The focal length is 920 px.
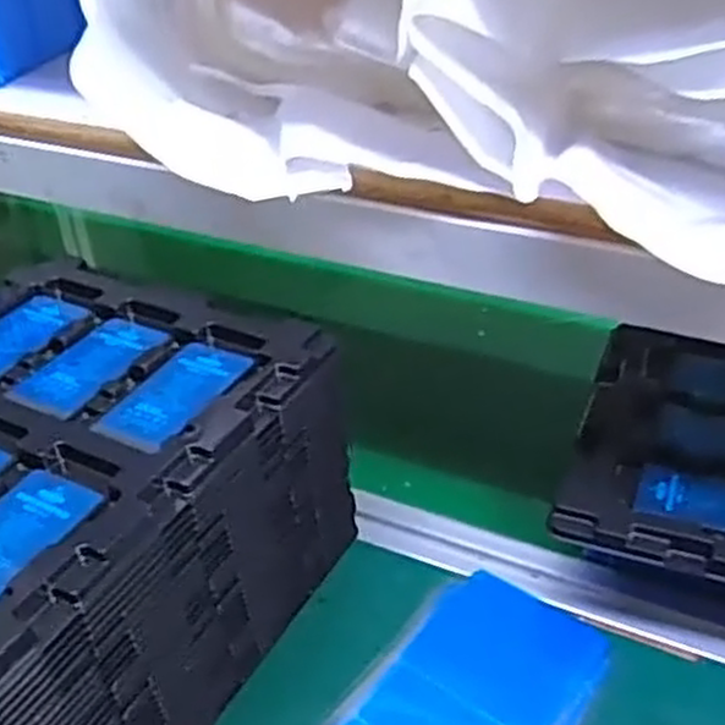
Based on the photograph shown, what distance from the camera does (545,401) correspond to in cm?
75.6

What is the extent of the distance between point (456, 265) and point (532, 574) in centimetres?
20.8

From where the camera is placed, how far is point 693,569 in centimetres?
49.2

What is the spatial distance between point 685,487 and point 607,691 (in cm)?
12.5

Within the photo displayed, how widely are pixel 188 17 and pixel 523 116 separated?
20.8cm

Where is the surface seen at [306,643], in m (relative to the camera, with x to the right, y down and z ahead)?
(-0.034, 0.168, 0.528)

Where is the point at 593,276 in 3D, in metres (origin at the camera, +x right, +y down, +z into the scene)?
(0.116, -0.040, 0.476)

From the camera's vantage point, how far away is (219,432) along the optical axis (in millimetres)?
444

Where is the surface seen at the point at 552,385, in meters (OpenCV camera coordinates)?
(0.152, 0.023, 0.751)

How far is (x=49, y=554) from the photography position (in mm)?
374

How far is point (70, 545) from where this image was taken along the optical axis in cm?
37.7

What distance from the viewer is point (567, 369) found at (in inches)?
29.25

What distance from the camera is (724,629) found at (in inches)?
20.52

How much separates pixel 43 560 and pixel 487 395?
47.8 centimetres

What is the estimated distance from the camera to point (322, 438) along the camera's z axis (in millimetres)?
523

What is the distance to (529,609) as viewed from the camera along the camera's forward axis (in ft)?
1.807
